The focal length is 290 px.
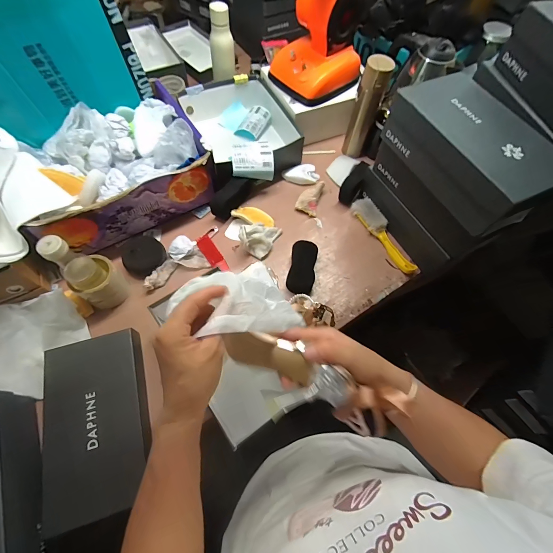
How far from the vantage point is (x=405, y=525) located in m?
0.222

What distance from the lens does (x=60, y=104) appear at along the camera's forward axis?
67.1 cm

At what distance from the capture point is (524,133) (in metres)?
0.497

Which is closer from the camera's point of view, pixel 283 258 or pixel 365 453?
pixel 365 453

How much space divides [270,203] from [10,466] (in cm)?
71.5

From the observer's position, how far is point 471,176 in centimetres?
47.6

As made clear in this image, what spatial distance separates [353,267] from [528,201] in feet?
1.108

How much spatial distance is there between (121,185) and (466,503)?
796 millimetres

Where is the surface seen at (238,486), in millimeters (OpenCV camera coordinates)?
(-60, 338, 440)

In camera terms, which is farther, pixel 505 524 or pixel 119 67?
pixel 119 67

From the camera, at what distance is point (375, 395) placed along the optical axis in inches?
11.60

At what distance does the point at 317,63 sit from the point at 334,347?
2.496 feet

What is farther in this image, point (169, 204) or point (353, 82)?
point (353, 82)

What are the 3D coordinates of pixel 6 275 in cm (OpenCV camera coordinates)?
(-52.2, 0.0, 55.7)

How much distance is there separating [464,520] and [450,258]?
495 millimetres

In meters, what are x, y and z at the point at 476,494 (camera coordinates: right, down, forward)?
(0.186, 0.202, 0.252)

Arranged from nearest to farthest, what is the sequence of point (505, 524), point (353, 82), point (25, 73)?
point (505, 524) < point (25, 73) < point (353, 82)

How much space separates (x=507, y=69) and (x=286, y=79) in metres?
0.484

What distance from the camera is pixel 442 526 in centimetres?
21.4

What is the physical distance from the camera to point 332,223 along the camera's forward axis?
0.748 metres

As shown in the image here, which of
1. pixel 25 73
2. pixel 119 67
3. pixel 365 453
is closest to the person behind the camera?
pixel 365 453

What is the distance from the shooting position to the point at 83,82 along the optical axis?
0.655 m

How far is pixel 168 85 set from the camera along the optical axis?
0.865 m
